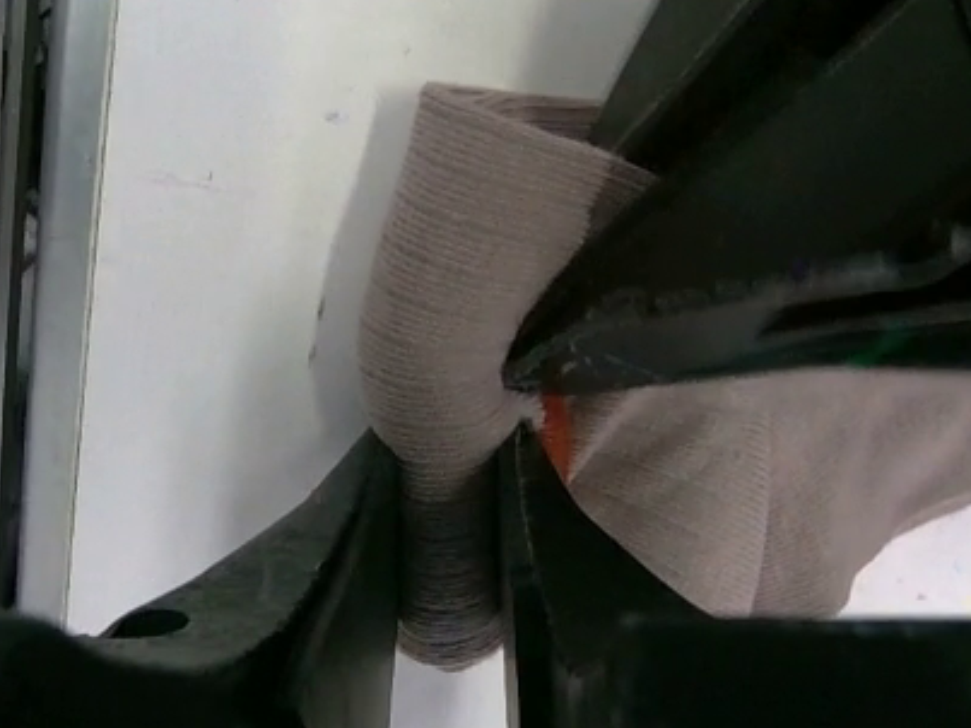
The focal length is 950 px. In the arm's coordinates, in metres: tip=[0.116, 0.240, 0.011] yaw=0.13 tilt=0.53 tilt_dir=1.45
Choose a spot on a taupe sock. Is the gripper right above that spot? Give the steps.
Taupe sock: pixel (466, 355)
Where the gripper would land: (451, 443)
Gap right in the picture: about 0.001 m
Gap up in the picture: about 0.022 m
Picture right, in the arm's axes = (cos(yaw), sin(yaw)) = (cos(0.13), sin(0.13)) = (0.992, 0.130)
Picture up, in the arm's axes = (-sin(yaw), cos(yaw)) = (-0.130, 0.992)
Move = gap right * picture right + gap up * picture up = 0.001 * (0.992, 0.130) + 0.022 * (-0.130, 0.992) = (-0.002, 0.022) m
New position = tip + move = (0.116, 0.240) + (-0.002, 0.022) = (0.114, 0.262) m
Distance to move = sqrt((-0.002)^2 + 0.022^2) = 0.022 m
Lined up (within 0.02 m)? 0.022 >= 0.02, so no
